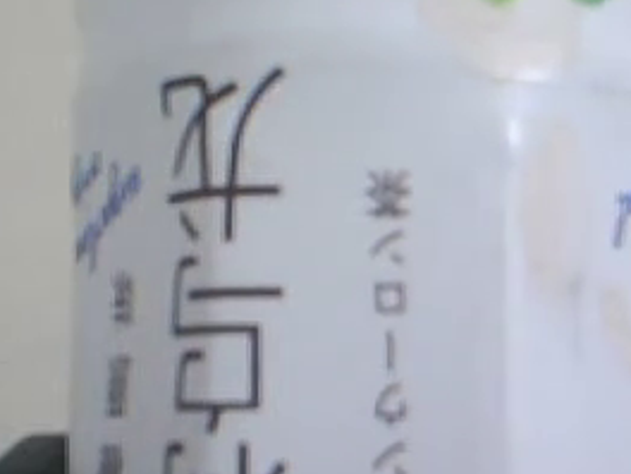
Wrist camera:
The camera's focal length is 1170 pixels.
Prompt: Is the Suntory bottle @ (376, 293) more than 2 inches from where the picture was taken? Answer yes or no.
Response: yes

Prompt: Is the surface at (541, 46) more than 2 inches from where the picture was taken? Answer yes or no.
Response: yes

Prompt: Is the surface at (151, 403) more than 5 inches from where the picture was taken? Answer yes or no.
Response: no

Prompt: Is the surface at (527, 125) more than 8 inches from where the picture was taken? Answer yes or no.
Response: no

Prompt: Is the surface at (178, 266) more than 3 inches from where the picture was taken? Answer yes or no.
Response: yes

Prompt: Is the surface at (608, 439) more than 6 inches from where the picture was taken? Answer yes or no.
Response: no

